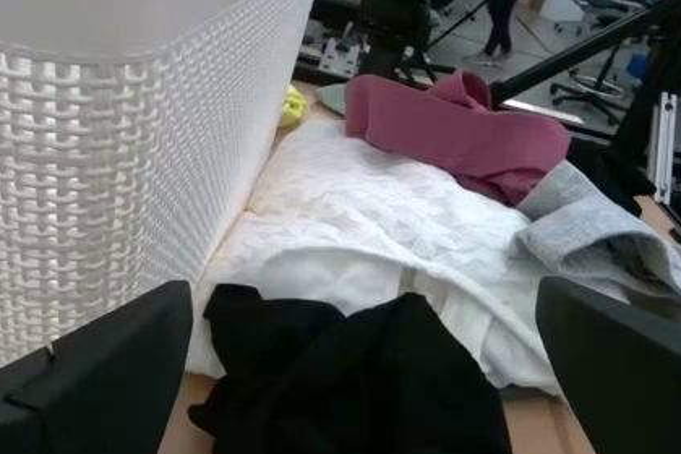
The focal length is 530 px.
**Question:** Is the light grey cloth at (597, 247) left or right of the robot hand?
**Answer:** Right

**Question:** How far up or down in the gripper frame must the TCP shift to be aligned with the black cloth at (352, 404) (cm)? Roughly is fine.
**Answer:** 10 centimetres down

**Question:** Right or left: which way to slide the gripper toward the maroon cloth at (435, 125)?
**Answer:** Right

**Question:** What depth does the camera see the light grey cloth at (597, 247) at (cm)? Roughly is fine.
**Answer:** Roughly 27 centimetres

**Question:** i need the depth for the black cloth at (352, 404)
Give it in cm. Roughly is fine.
**Answer:** Roughly 23 centimetres

